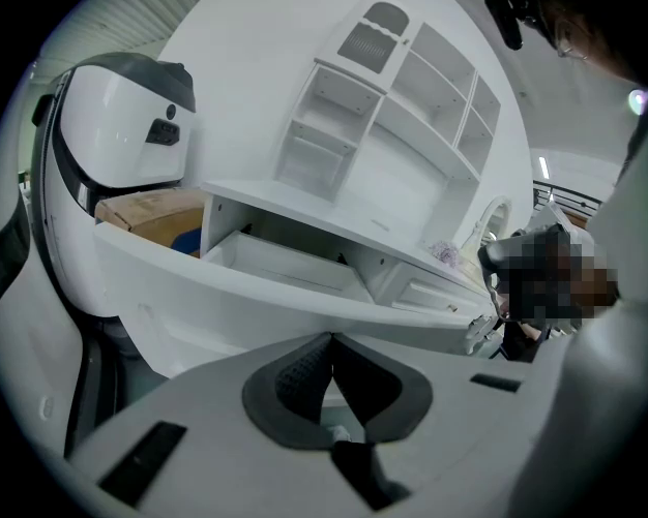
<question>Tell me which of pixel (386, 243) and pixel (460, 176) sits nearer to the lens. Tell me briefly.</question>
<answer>Going with pixel (386, 243).</answer>
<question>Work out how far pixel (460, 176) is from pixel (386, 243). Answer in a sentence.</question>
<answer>The distance is about 90.4 centimetres.</answer>
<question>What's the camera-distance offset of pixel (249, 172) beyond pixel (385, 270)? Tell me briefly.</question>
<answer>34.6 centimetres farther.</answer>
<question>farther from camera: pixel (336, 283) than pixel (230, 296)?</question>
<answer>yes</answer>
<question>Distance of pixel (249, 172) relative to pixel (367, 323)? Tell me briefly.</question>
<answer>Straight line: 85.7 centimetres.</answer>
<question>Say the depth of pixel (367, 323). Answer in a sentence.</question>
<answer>It's about 10.9 centimetres away.</answer>
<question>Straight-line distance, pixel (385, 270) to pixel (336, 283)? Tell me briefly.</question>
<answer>~13.0 centimetres</answer>
